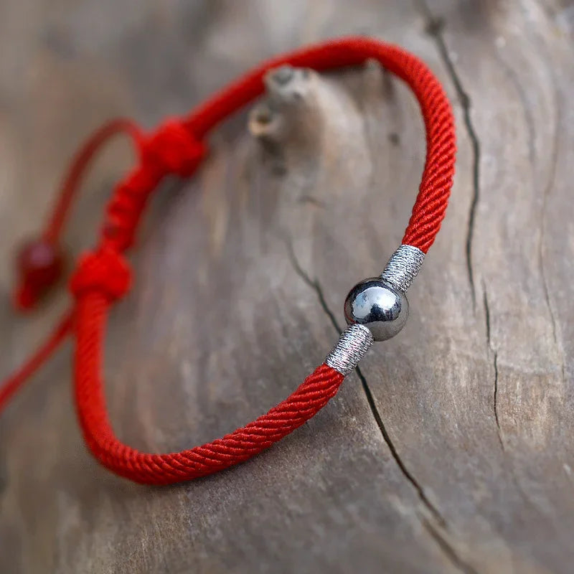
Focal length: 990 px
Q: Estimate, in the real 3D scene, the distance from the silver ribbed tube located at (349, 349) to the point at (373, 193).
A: Around 1.1 in.
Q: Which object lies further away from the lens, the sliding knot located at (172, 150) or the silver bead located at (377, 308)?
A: the sliding knot
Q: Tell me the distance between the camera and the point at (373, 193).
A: It's roughly 5.5 in from the lens.
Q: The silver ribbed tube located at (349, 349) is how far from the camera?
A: Its depth is about 4.8 in.
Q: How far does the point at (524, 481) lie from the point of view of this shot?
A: Somewhere near 4.5 in.
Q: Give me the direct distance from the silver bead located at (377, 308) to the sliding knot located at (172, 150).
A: Looks like 2.1 in.
